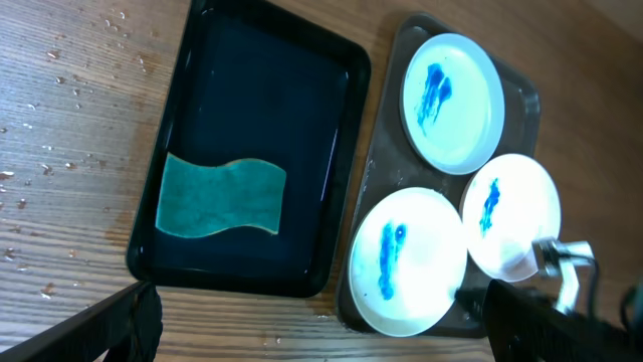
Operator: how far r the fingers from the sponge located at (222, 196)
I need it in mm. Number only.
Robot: 222
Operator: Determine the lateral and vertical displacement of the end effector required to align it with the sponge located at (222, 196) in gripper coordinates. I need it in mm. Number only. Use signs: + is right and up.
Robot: -90, -70
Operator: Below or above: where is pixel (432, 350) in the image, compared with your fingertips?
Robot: below
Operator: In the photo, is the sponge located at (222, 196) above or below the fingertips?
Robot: above
